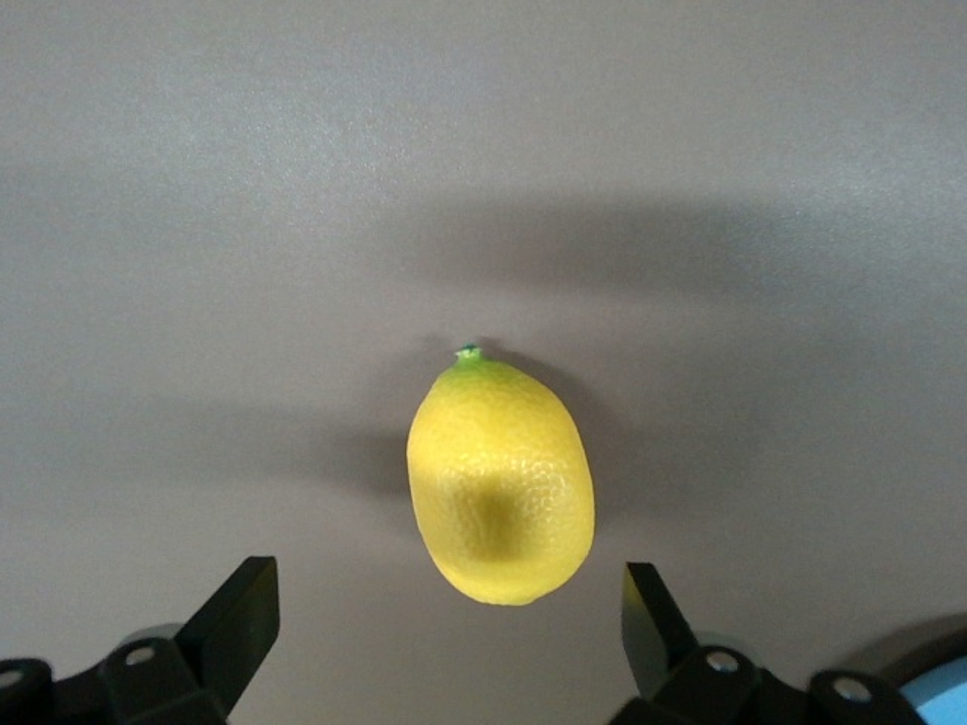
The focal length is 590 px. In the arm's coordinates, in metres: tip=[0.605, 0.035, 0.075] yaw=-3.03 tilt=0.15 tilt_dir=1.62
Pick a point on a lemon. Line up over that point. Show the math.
Lemon: at (500, 476)
Where the gripper would land: (456, 546)
Error right in the picture ≈ 0.015 m
Error up in the picture ≈ 0.023 m
Picture right, in the arm's axes = (cos(yaw), sin(yaw)) = (cos(-3.03), sin(-3.03)) = (-0.994, -0.111)
Picture up, in the arm's axes = (-sin(yaw), cos(yaw)) = (0.111, -0.994)
Move = error right × picture right + error up × picture up = 0.015 × (-0.994, -0.111) + 0.023 × (0.111, -0.994) = (-0.012, -0.025) m
Target = tip + move = (0.605, 0.035) + (-0.012, -0.025) = (0.593, 0.010) m
Distance to move = √((-0.012)² + (-0.025)²) = 0.028 m
Lined up to begin with (within 0.02 m)? 0.028 ≥ 0.02, so no
